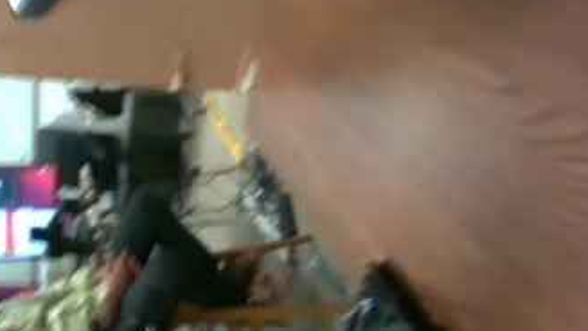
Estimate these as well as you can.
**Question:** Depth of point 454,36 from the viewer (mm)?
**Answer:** 483 mm.

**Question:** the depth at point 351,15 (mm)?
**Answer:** 621 mm.

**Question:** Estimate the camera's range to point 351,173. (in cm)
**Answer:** 62.4 cm.

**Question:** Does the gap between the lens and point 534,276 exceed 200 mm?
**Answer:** Yes.

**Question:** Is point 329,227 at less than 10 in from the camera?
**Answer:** No.

